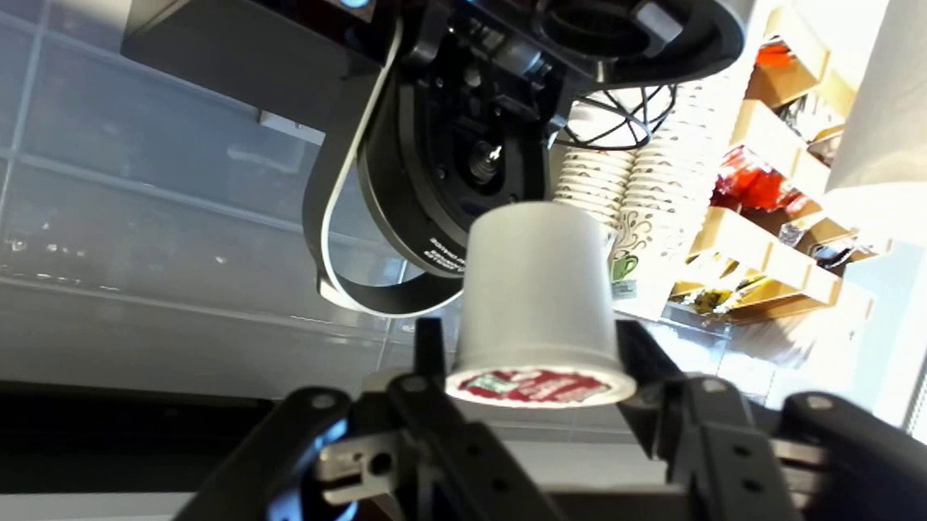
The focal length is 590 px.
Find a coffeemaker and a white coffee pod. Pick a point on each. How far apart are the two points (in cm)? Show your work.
Coffeemaker: pixel (429, 201), depth ≈ 26.6 cm
White coffee pod: pixel (537, 282), depth ≈ 14.6 cm
Difference across the image ≈ 4.5 cm
Depth difference = 26.6 - 14.6 = 12.0 cm
Straight-line distance = √(difference across the image² + depth difference²) = √(4.5² + 12.0²) = 12.8 cm
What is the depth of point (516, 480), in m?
0.09
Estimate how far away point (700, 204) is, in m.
0.65
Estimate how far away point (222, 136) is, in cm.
57.2
